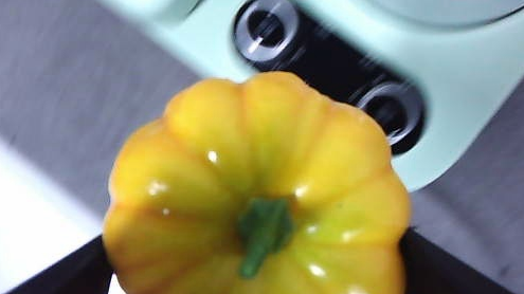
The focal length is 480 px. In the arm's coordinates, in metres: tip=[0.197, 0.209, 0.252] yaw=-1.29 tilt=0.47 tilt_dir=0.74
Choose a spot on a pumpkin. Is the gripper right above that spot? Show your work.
Pumpkin: pixel (256, 224)
Where the gripper would land: (258, 247)
Offset right in the picture ≈ 0.005 m
Offset up in the picture ≈ 0.009 m
Picture right, in the arm's axes = (cos(yaw), sin(yaw)) = (cos(-1.29), sin(-1.29)) = (0.277, -0.961)
Picture up, in the arm's axes = (-sin(yaw), cos(yaw)) = (0.961, 0.277)
Move = offset right × picture right + offset up × picture up = 0.005 × (0.277, -0.961) + 0.009 × (0.961, 0.277) = (0.010, -0.002) m
Target = tip + move = (0.197, 0.209) + (0.010, -0.002) = (0.207, 0.207) m
Distance to move = √(0.010² + (-0.002)²) = 0.010 m
Lined up (within 0.02 m)? 0.010 < 0.02, so yes
